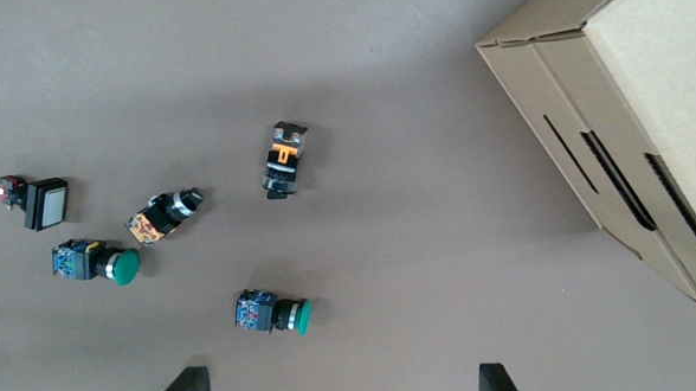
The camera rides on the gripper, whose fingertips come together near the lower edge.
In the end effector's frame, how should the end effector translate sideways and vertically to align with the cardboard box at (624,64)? Move 12.5 cm to the right and 11.8 cm up.
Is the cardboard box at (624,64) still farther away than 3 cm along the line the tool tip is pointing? yes
